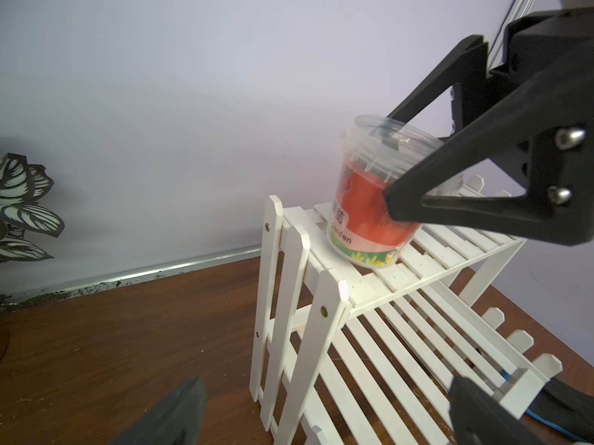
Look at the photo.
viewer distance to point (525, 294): 22.8 in
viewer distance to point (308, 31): 16.6 in
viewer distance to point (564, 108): 2.8 in
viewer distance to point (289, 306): 7.2 in
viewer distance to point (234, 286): 19.1 in
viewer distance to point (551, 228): 3.4 in
